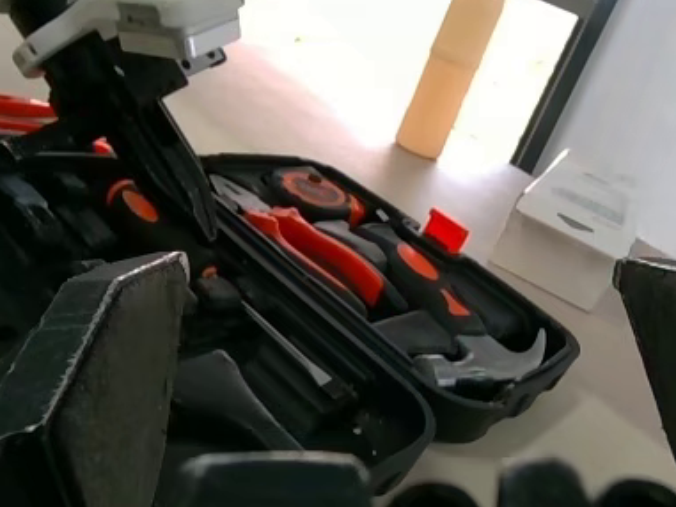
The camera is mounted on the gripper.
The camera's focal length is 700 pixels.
[request] Please verify whether the lens is less than 20 centimetres from point (84, 305). Answer yes or no.
[reply] yes
[request] For this image, determine the depth of the hammer near (490, 358). I need it in cm. Roughly is fine.
[reply] about 35 centimetres
[request] Compute the norm of the vector from point (84, 305) to the hammer near (490, 358). I need it in cm. Roughly is fine.
[reply] about 30 centimetres
[request] How far is point (196, 376) from me, looking through this camera in cm? Roughly is fine.
[reply] about 26 centimetres
[request] the camera and point (219, 179) more than 17 centimetres apart? Answer yes or no.
[reply] yes
[request] Distance of point (306, 417) from the lens in cm? Roughly is fine.
[reply] about 27 centimetres
[request] Depth order question: does point (403, 275) come after point (666, 323) going away from the camera? Answer yes or no.
[reply] yes
[request] What is the distance between point (306, 417) and point (403, 275), measured point to point in cm? Roughly is fine.
[reply] about 14 centimetres
